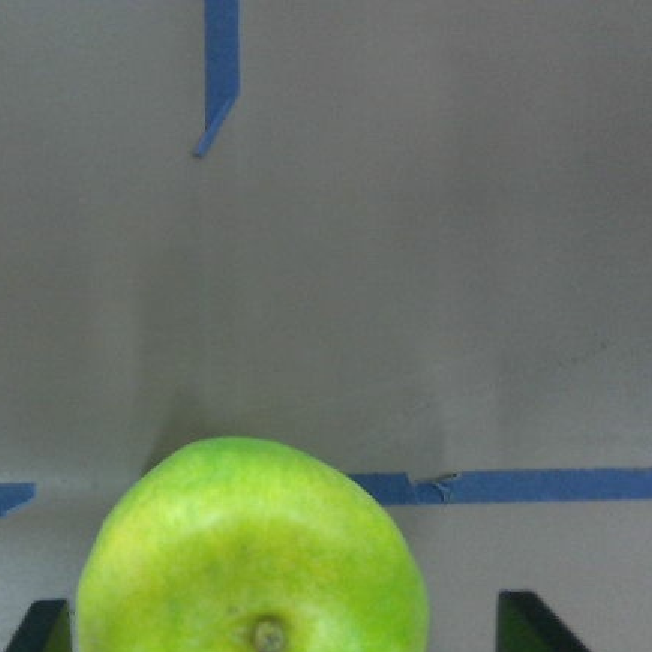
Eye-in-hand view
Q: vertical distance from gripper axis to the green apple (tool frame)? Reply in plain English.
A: You need 0.3 inches up.
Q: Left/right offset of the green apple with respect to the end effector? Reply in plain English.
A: Probably 0.2 inches left.
